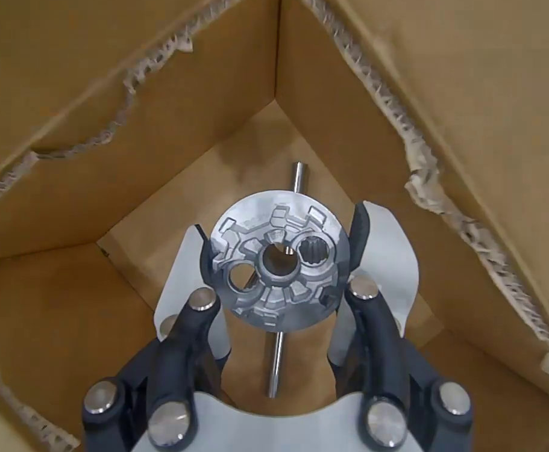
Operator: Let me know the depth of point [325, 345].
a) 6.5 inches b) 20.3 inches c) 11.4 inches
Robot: c
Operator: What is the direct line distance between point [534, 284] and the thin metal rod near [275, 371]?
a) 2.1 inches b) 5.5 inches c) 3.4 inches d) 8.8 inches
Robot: d
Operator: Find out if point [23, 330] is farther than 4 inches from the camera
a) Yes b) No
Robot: a
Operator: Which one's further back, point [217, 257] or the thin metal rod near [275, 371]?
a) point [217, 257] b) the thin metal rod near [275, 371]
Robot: b
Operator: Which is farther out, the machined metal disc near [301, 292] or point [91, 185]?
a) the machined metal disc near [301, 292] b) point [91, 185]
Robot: b
